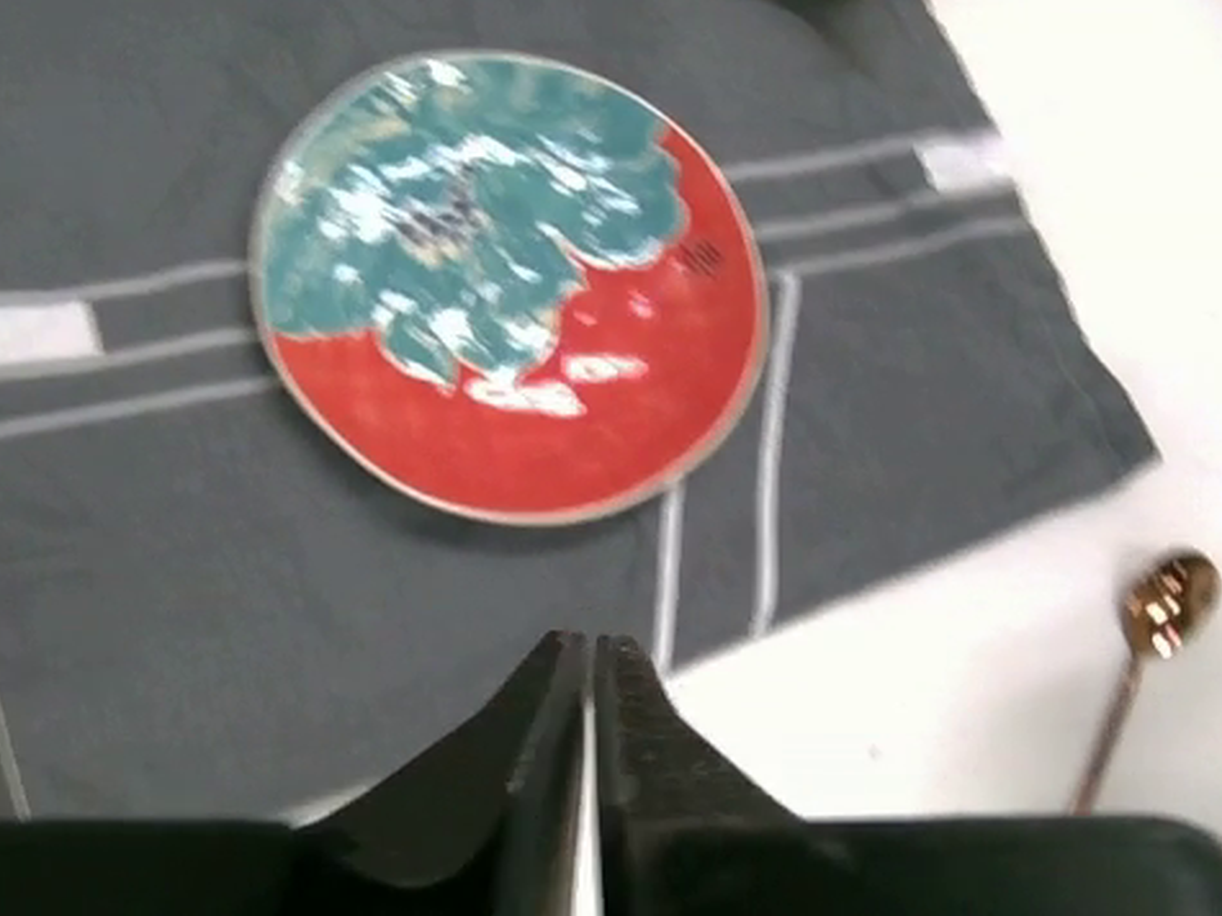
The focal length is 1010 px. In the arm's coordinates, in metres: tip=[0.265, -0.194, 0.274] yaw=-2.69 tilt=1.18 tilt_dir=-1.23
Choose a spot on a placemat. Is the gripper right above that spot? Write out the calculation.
Placemat: pixel (181, 616)
Going straight down, the gripper lands at: (439, 758)
Gap right in the image ≈ -0.099 m
Gap up in the image ≈ 0.051 m
Image right, in the arm's axes = (cos(yaw), sin(yaw)) = (cos(-2.69), sin(-2.69)) = (-0.900, -0.436)
Image up, in the arm's axes = (-sin(yaw), cos(yaw)) = (0.436, -0.900)
Move = gap right × image right + gap up × image up = -0.099 × (-0.900, -0.436) + 0.051 × (0.436, -0.900) = (0.111, -0.003) m
Goal = tip + move = (0.265, -0.194) + (0.111, -0.003) = (0.376, -0.197) m
Distance to move = √(0.111² + (-0.003)²) = 0.111 m
Lined up (within 0.02 m)? 0.111 ≥ 0.02, so no
